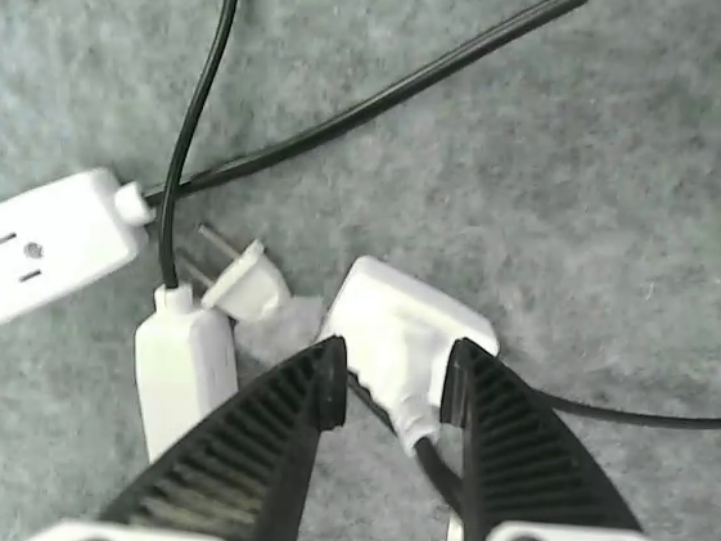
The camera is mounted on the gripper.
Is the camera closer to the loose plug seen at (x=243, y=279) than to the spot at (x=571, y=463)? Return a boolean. false
